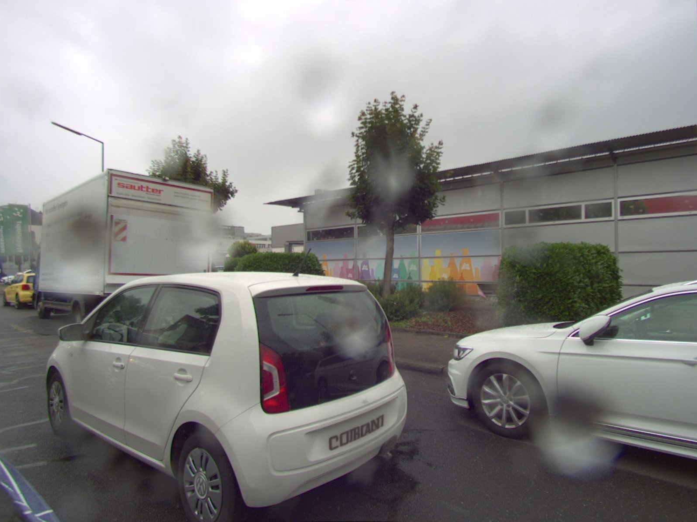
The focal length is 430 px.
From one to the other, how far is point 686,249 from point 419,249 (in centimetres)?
919

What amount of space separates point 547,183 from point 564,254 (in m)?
7.43

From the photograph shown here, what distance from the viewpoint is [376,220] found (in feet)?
42.8

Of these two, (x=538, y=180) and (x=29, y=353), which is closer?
(x=29, y=353)

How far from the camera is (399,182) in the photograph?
11.7 metres

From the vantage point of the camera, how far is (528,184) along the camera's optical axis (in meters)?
15.5

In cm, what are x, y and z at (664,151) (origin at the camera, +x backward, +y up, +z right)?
(-1282, 316, 941)

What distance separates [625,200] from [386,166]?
764 centimetres

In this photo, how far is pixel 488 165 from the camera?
15.5 meters

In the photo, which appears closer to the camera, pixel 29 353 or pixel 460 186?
pixel 29 353

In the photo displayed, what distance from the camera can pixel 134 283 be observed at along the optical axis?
3.13 metres

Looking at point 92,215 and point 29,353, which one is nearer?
point 29,353

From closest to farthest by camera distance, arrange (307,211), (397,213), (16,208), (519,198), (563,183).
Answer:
(397,213), (563,183), (519,198), (307,211), (16,208)

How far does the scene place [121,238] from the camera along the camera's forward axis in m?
9.83

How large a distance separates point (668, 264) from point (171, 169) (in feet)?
64.7

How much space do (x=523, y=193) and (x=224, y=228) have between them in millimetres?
10617

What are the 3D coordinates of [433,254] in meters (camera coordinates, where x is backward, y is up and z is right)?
(-18.33, 0.26, 3.59)

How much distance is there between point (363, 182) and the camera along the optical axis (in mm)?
12665

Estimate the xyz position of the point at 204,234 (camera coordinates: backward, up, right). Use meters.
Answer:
(-11.30, 0.66, -3.73)

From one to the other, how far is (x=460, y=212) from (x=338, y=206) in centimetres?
700

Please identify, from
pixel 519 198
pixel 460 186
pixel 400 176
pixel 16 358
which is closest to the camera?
pixel 16 358

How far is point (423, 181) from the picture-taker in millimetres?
12566

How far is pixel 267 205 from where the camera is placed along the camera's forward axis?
23954 mm
